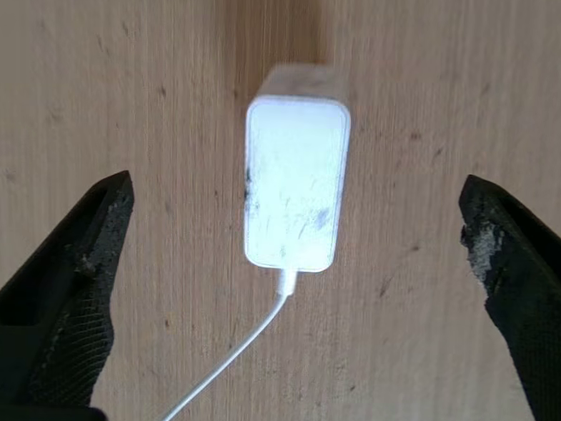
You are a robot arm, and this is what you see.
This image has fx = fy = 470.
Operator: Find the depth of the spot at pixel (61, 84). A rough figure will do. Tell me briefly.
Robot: About 7 inches.
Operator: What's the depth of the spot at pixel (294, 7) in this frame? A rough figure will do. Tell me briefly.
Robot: Maybe 7 inches.
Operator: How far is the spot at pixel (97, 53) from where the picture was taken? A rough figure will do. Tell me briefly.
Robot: Around 7 inches.
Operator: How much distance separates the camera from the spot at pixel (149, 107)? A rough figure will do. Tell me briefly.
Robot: 7 inches, roughly.
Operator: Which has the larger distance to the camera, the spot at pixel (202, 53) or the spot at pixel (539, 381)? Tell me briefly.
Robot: The spot at pixel (202, 53), by depth.
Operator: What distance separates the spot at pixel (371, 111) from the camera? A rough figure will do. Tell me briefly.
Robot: It's roughly 7 inches from the lens.
